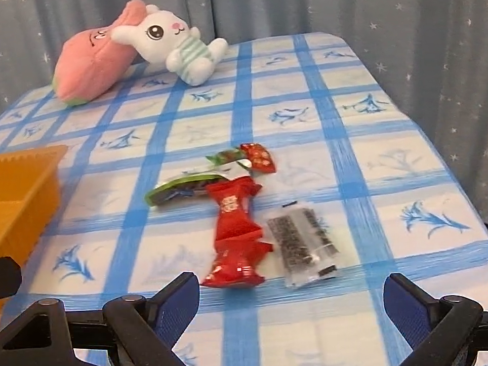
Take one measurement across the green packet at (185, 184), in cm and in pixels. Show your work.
True size ≈ 11.2 cm
Opposite edges: (145, 195), (250, 167)
Size in the image = √((250 − 145)² + (195 − 167)²) = 109 px
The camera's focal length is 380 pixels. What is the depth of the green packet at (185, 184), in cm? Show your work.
Distance from the camera = focal length × true size / size in the image = 380 × 11.2 / 109 = 39.0 cm
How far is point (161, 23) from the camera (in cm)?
57.1
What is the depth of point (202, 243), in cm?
34.8
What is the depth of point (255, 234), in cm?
33.7
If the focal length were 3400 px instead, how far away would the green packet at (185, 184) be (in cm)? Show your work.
Distance from the camera = focal length × true size / size in the image = 3400 × 11.2 / 109 = 349.4 cm
